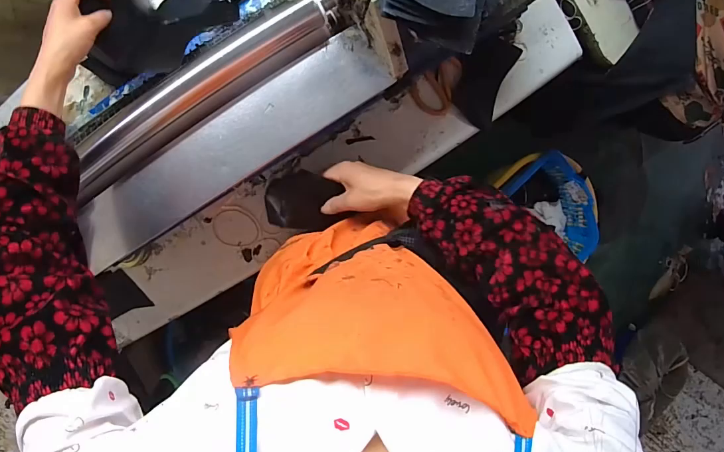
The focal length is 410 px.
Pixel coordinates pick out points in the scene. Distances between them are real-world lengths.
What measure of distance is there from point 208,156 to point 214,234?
214 millimetres

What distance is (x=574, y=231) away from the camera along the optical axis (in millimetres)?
1279

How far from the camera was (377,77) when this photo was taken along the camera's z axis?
0.459 m

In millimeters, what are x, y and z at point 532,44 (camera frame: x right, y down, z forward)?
(329, -313, 647)

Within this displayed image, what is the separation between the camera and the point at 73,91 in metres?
0.519

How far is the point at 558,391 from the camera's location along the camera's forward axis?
25.2cm

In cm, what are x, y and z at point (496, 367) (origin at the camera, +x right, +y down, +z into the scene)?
(9.3, 9.3, 25.1)

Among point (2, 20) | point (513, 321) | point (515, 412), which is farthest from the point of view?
point (2, 20)

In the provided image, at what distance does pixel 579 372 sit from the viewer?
267mm

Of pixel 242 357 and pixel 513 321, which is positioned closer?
pixel 242 357

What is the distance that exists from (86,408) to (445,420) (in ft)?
0.731

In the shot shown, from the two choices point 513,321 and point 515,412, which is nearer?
point 515,412

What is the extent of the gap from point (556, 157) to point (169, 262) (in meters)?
1.151

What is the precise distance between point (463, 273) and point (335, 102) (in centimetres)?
23.8

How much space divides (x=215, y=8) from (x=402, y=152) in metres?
0.367

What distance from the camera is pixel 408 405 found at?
0.229 m

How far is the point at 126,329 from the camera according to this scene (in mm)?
624

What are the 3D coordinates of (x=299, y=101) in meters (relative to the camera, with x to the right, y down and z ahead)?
(-0.069, -0.142, 0.447)

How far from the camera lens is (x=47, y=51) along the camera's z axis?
27.6 cm

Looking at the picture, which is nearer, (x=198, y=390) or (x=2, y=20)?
(x=198, y=390)

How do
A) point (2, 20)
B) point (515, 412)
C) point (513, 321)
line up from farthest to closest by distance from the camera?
point (2, 20), point (513, 321), point (515, 412)

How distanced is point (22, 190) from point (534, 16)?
80.7 cm

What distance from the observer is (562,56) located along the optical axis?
2.188 feet
